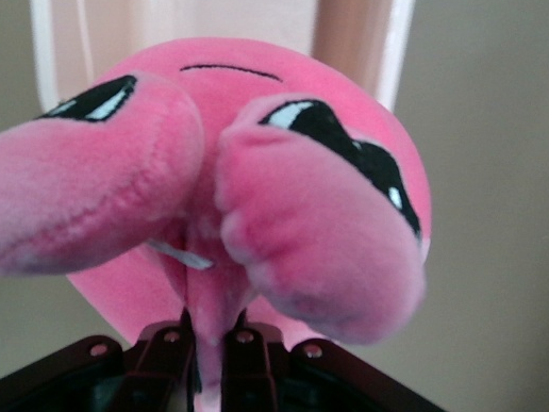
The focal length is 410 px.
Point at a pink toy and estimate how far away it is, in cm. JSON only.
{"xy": [222, 178], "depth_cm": 9.7}
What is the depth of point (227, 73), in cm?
12.4
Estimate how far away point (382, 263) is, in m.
0.08
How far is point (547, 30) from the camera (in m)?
0.38
